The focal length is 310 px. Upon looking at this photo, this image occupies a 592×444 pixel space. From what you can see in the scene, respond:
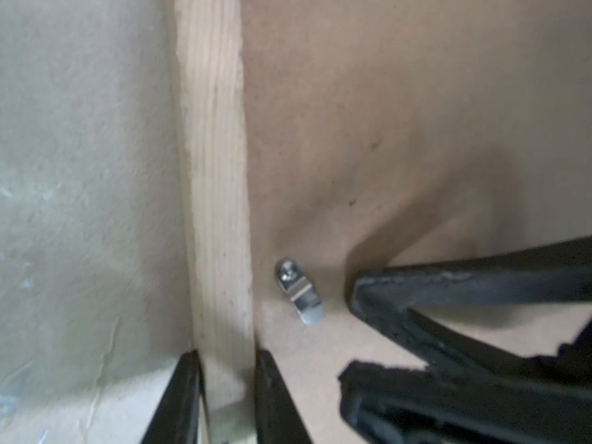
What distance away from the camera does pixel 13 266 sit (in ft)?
0.234

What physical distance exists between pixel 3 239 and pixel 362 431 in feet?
0.322

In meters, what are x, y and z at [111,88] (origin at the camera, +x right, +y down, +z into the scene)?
(-0.047, -0.032, 0.070)

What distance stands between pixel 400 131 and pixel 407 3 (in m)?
0.036

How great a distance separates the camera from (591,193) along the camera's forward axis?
0.162 meters

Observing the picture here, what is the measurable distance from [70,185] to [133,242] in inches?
0.88

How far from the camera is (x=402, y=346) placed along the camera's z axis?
0.364 ft

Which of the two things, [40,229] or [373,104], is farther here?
[373,104]

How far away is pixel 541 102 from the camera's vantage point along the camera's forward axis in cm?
13.6

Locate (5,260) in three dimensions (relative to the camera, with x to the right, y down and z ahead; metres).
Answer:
(-0.077, 0.010, 0.070)

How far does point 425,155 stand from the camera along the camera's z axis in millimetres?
119

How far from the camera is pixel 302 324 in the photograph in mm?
117

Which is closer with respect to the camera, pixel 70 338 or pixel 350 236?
pixel 70 338

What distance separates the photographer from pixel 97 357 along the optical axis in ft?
0.288

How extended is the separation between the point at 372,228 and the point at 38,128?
0.106 m

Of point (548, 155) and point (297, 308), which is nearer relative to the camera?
point (297, 308)

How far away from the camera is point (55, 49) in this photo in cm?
6.3

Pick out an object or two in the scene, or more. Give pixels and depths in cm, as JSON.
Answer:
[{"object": "small metal turn clip", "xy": [299, 293], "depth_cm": 11.0}]
